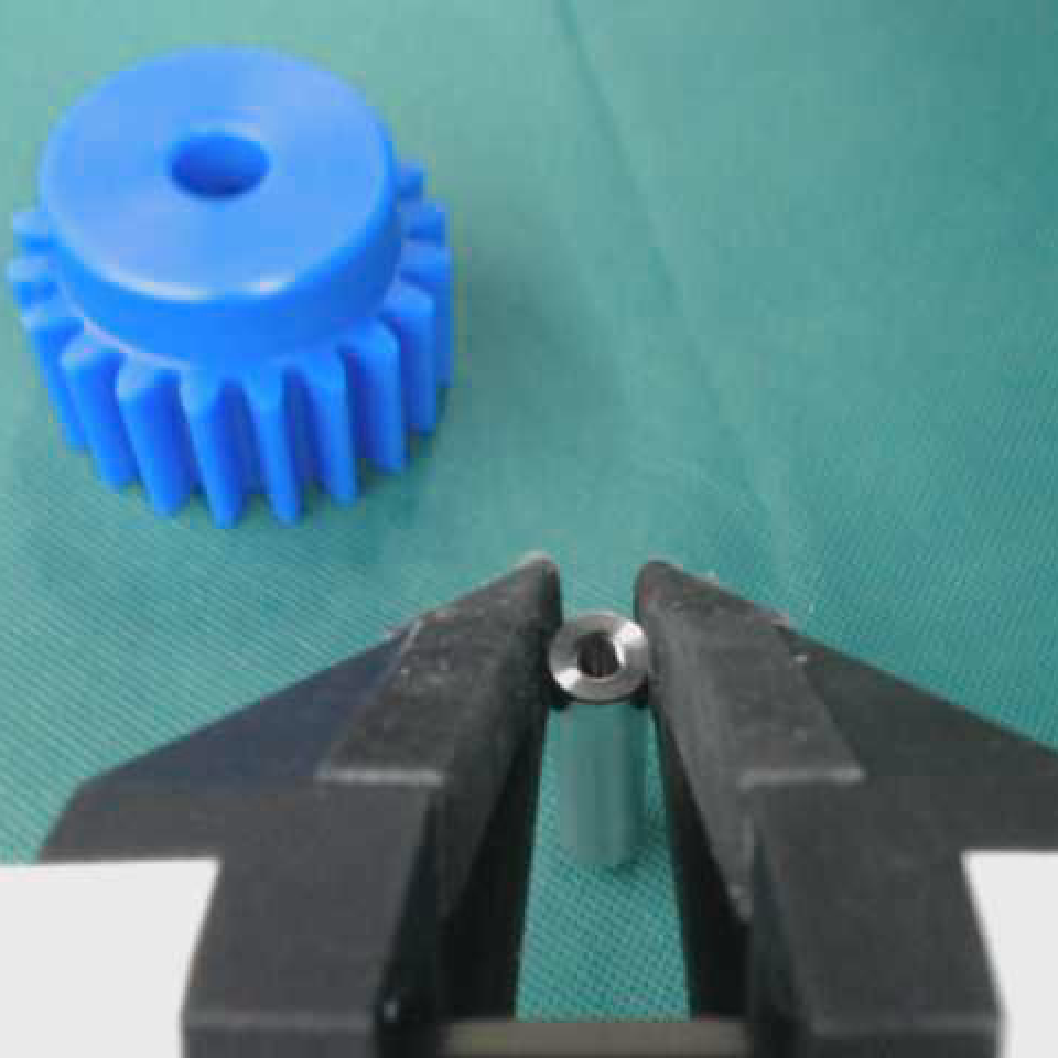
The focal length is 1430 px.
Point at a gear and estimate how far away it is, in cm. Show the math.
Position in the image: (228, 274)
Endpoints: (159, 61), (310, 482)
Span in the image = √((310 − 159)² + (482 − 61)²) = 447 px
True span ≈ 6.6 cm
Depth = focal length × true span ÷ span in the image = 1430 × 6.6 ÷ 447 = 21.1 cm
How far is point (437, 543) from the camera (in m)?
0.225
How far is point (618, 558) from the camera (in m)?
0.227
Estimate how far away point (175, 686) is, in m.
0.208
